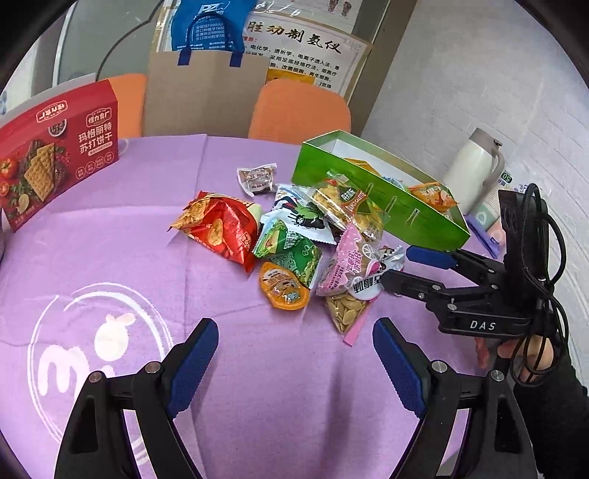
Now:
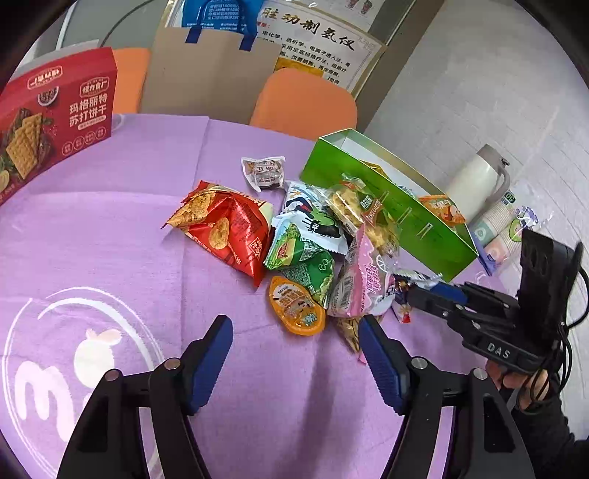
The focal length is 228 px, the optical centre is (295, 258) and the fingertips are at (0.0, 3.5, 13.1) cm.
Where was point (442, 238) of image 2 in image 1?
[431, 222]
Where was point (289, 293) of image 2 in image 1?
[277, 275]
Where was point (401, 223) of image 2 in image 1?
[389, 211]
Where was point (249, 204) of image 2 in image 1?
[238, 205]
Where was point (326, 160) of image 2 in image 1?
[312, 161]
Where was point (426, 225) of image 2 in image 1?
[414, 211]
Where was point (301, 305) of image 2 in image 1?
[285, 285]
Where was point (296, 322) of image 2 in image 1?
[280, 298]
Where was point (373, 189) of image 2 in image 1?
[358, 183]
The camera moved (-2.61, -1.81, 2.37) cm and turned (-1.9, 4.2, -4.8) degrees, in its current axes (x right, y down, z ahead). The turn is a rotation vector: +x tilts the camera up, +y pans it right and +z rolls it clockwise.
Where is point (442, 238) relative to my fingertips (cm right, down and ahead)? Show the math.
Same point in image 1: (431, 222)
Lens distortion: too large to triangulate
Depth by eye ~ 26.2 cm
Right of the camera ~ 19.9 cm
Down from the camera ~ -2.7 cm
From the fingertips = (right, down, depth) - fingertips = (19.9, -2.7, 26.2) - (0.0, 3.5, 13.1) = (19.9, -6.2, 13.1) cm
Between the fingers? no
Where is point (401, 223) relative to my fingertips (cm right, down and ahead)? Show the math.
Same point in image 1: (389, 211)
Lens distortion: small
With the camera's turn undone = (389, 211) rotated by (1.9, -4.2, 4.8) degrees = (374, 212)
Shift in x = 374 - 401 = -27 px
Pixels from centre = 374 - 295 = 79 px
Depth = (focal length * move right - pixels from centre * move ahead) / shift = (228 * (-2.61) - 79 * 2.37) / (-27) = (-595.08 - 187.23) / (-27) = -782.31 / (-27) = 29.0 cm
Right of the camera ~ 14.7 cm
Down from the camera ~ -4.9 cm
From the fingertips = (right, down, depth) - fingertips = (14.7, -4.9, 29.0) - (0.0, 3.5, 13.1) = (14.7, -8.4, 15.9) cm
Between the fingers? no
